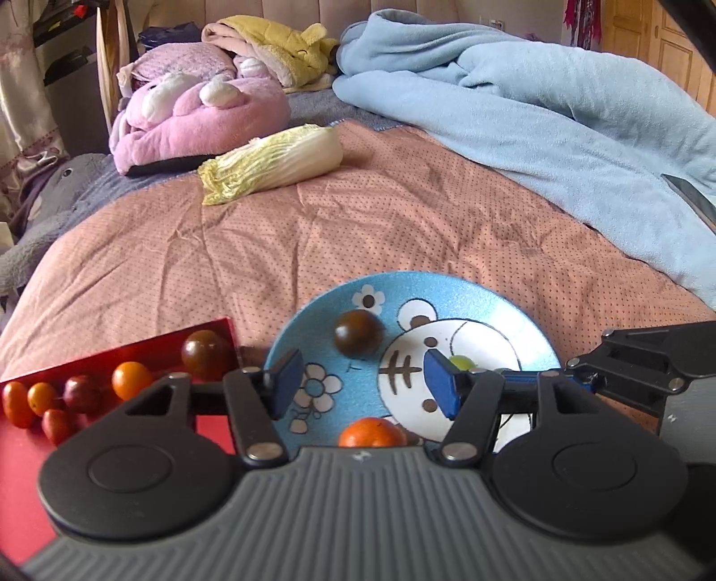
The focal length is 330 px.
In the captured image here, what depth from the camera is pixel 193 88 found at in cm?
47.7

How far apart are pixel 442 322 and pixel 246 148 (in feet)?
1.159

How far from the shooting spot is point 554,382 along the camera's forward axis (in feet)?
0.280

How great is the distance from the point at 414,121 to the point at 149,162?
48.8 cm

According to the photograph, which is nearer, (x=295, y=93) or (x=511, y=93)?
(x=511, y=93)

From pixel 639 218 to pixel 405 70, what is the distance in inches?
25.81

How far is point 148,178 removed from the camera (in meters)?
0.506

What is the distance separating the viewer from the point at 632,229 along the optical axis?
0.991 ft

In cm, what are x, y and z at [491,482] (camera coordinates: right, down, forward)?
(2.4, 3.8, 4.9)

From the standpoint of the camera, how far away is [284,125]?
22.37 inches

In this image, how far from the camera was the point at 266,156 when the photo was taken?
415mm

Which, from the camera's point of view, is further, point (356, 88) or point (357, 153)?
point (356, 88)

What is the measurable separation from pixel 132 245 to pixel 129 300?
108 millimetres

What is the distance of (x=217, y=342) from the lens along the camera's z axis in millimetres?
210

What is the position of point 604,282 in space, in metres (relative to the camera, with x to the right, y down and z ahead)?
(0.242, 0.008, 0.269)

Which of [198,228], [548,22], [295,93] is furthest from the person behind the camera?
[548,22]

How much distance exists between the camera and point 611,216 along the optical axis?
0.319 metres

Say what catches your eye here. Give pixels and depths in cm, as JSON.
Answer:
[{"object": "pink bedspread", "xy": [313, 233], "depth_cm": 35.8}, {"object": "dark tomato", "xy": [358, 333], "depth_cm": 22.7}, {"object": "blue blanket", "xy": [560, 98], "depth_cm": 42.0}, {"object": "plate", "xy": [506, 309], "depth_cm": 24.6}, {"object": "red tray", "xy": [210, 429], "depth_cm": 19.0}]
